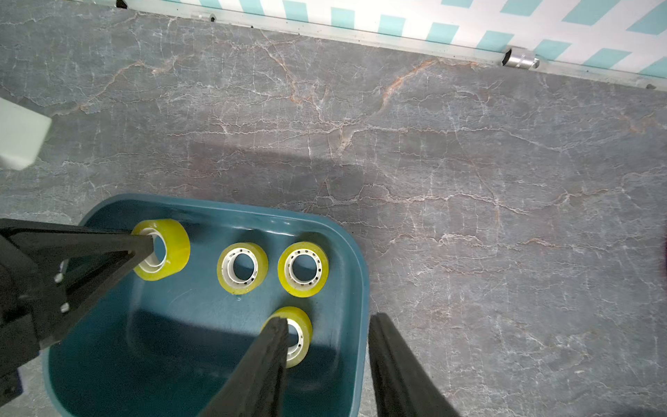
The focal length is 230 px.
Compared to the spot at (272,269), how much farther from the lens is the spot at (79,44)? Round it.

About 5 cm further away.

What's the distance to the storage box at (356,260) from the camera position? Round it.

Around 17 cm.

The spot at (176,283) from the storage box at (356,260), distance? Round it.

Close to 19 cm.

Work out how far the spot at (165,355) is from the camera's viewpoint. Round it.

23 cm or so.

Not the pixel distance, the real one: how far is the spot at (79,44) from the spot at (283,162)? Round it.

Around 30 cm.

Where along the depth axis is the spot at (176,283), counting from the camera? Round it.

It's roughly 24 cm from the lens.

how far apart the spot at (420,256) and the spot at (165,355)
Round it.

I get 27 cm.

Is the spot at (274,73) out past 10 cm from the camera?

yes

